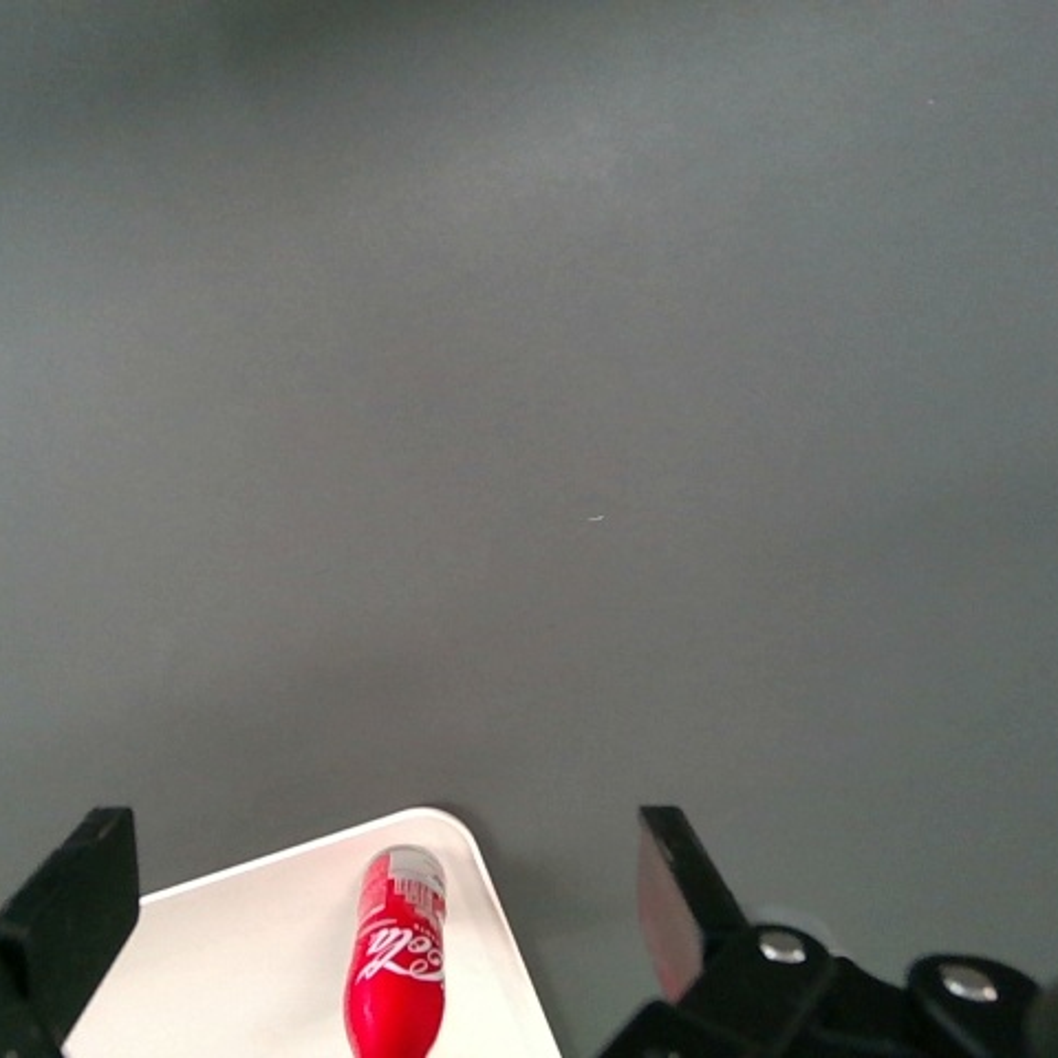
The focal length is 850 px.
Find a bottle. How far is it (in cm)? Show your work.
Location: (393, 1001)
Endpoints: (353, 952), (441, 952)
Size in pixels = 441 − 353 = 88 px
Actual size ≈ 4.6 cm
Depth = focal length × actual size ÷ size in pixels = 850 × 4.6 ÷ 88 = 44.4 cm
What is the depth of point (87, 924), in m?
0.123
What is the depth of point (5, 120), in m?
0.452
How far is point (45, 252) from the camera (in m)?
0.464
